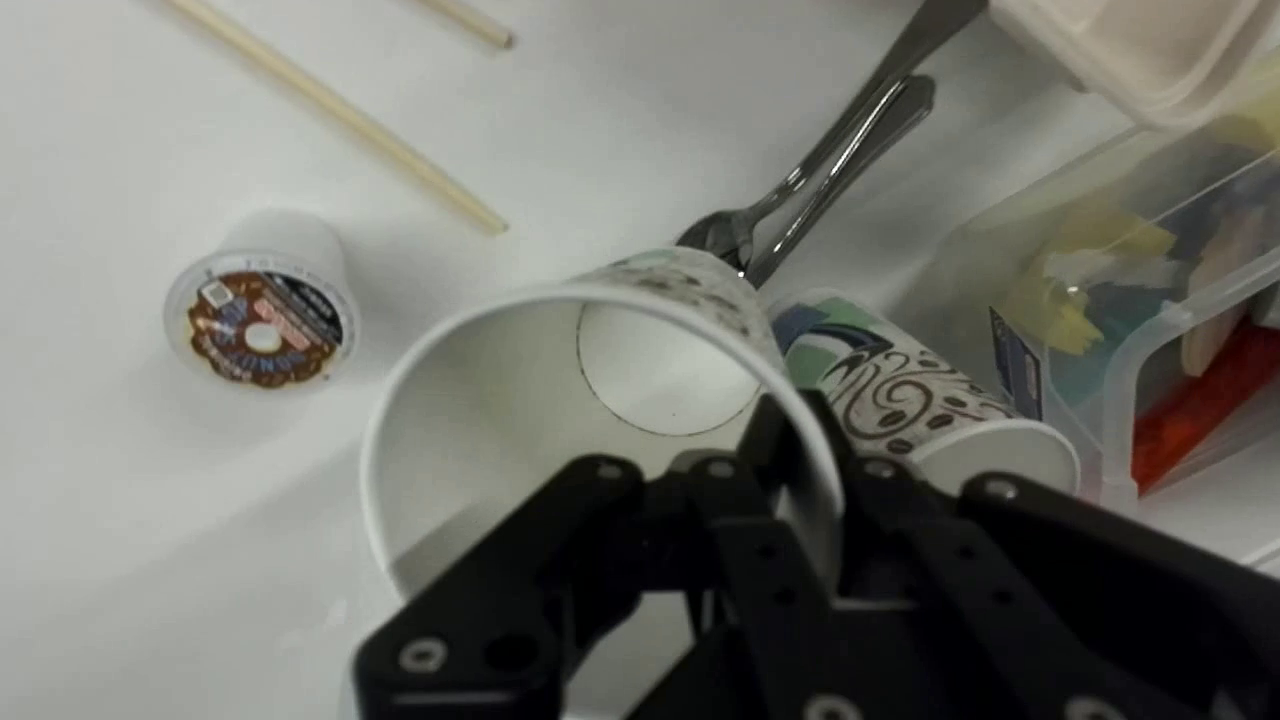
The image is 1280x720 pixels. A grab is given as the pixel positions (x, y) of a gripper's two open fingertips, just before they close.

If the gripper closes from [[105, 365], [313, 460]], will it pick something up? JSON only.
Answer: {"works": false, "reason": "misses"}

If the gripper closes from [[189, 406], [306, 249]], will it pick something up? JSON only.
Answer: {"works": false, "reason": "finger_hits_object"}

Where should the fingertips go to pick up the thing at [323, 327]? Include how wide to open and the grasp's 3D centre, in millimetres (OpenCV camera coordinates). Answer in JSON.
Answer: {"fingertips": [[144, 247], [395, 316]], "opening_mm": 72, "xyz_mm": [-115, -25, 231]}

